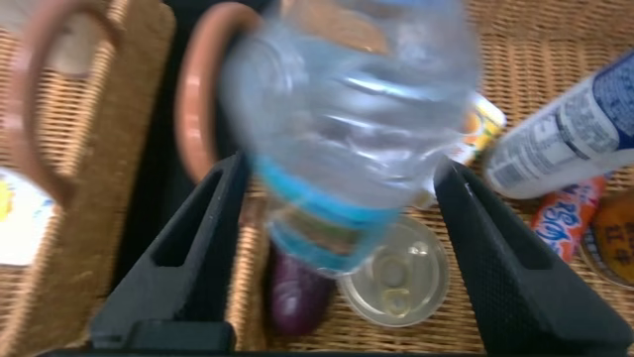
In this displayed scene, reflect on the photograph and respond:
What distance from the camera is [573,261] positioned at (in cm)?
23.3

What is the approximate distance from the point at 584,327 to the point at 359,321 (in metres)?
0.171

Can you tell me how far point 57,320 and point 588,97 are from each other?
1.026 ft

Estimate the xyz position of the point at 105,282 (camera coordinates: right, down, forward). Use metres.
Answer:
(-0.149, 0.071, 0.226)

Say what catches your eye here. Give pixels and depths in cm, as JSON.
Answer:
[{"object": "white bottle", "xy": [565, 129], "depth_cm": 16.8}]

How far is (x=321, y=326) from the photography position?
0.717 feet

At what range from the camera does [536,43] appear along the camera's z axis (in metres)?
0.292

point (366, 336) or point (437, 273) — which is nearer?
point (437, 273)

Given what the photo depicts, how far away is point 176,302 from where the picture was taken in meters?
0.066

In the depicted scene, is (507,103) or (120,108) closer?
(120,108)

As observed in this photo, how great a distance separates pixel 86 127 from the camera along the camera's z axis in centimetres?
19.6

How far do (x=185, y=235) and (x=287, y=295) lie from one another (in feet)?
0.386

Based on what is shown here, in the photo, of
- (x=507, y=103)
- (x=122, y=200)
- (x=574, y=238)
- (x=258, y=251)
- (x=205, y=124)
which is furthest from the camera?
(x=507, y=103)

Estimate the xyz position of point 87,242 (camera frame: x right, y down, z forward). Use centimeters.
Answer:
(-14.9, 4.0, 20.9)

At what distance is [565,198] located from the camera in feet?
0.721

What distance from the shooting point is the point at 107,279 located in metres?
0.227

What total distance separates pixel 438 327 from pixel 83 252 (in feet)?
0.788

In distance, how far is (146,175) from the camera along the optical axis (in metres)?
0.257
